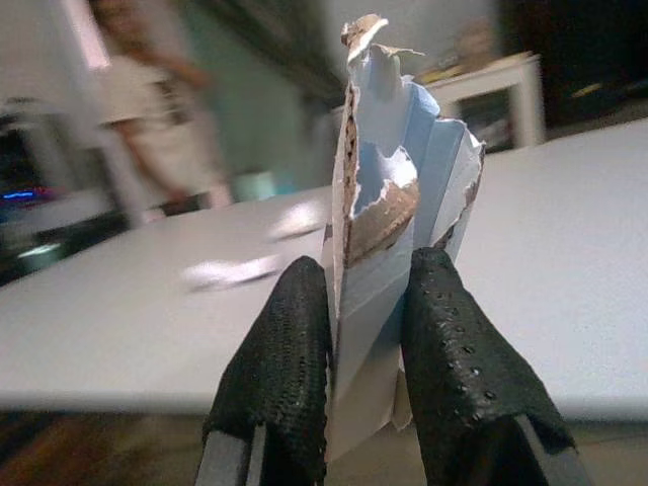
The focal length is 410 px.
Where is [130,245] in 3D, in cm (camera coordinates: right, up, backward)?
(-37.8, -0.9, -79.3)

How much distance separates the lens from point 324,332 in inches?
2.76

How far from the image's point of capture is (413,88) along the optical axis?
102mm

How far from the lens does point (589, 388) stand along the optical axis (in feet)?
0.644

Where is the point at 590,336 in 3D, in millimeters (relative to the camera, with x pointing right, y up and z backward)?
(148, -54, -229)

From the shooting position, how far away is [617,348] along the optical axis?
0.709ft

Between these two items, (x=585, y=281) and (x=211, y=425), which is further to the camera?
(x=585, y=281)

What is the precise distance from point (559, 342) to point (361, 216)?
0.216 meters

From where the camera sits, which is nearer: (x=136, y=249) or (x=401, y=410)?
(x=401, y=410)

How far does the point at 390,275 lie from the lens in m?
0.073

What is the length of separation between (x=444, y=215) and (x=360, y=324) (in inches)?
1.52

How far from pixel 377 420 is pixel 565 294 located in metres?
0.236

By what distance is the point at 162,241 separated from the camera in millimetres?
755

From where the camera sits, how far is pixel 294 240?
54.4cm

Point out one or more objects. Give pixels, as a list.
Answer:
- person [152,120]

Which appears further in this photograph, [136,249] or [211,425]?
[136,249]

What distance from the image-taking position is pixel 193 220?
847 millimetres

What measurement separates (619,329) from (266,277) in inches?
12.01
